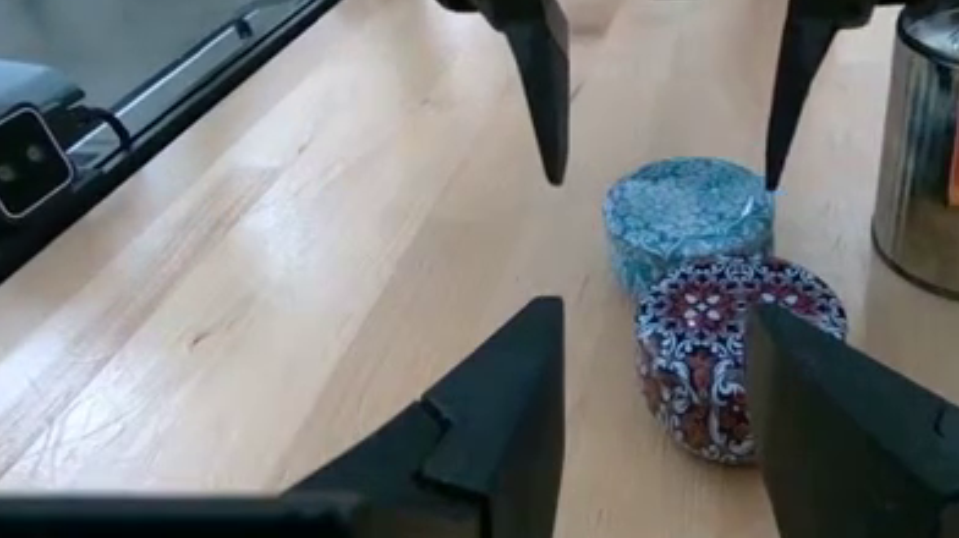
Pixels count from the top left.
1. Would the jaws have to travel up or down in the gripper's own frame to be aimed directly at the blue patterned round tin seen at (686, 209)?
down
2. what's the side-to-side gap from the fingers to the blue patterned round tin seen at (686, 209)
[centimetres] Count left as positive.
-2.2
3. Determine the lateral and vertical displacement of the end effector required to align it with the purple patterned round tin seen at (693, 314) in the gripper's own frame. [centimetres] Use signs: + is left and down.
[-1.8, 5.6]
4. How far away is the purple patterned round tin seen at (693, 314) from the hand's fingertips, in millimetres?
127
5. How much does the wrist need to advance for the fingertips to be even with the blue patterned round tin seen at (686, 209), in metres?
0.170
